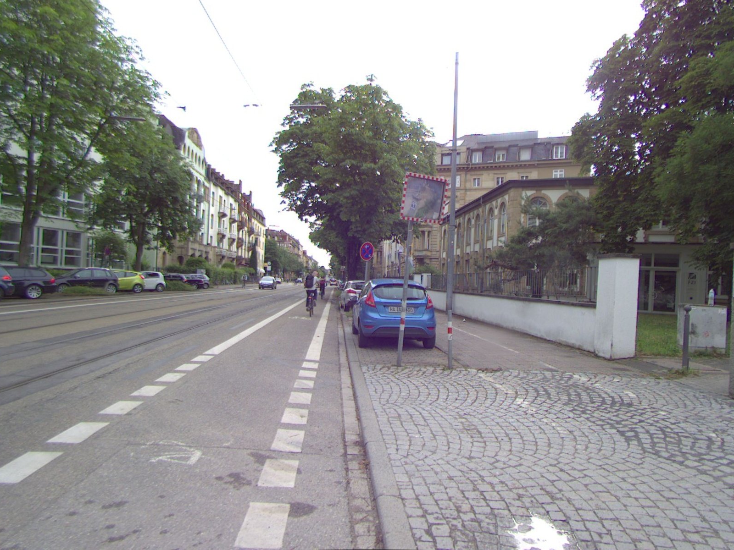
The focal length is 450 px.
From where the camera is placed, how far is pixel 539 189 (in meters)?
28.9

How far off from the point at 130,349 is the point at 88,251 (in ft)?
133

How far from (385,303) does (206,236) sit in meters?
68.5

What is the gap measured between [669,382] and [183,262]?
5408 cm

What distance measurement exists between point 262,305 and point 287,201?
23.2 metres

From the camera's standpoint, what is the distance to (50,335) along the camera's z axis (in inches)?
343

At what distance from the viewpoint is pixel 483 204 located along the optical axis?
3486 centimetres

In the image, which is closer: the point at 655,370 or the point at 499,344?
the point at 655,370

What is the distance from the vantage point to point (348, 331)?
12.2m

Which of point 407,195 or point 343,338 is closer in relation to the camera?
point 407,195

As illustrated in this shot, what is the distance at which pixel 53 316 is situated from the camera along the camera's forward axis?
38.2 ft

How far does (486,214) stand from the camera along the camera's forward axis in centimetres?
3446

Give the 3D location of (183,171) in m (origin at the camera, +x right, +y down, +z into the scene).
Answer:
(-15.85, -8.64, 39.30)

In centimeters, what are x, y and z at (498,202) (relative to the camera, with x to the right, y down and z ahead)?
(931, -494, 3183)

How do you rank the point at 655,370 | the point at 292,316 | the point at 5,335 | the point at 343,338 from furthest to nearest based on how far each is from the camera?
the point at 292,316 > the point at 343,338 > the point at 5,335 > the point at 655,370

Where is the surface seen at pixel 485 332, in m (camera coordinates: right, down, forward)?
(3.19, 1.48, 12.14)

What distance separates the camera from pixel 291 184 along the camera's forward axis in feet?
116

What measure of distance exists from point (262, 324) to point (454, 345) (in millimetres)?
5539

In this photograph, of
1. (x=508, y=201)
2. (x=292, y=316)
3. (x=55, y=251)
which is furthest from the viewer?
(x=55, y=251)

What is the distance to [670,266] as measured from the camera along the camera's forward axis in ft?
79.7

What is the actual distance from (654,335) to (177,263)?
50.8 meters

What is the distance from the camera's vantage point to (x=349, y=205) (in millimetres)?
20292
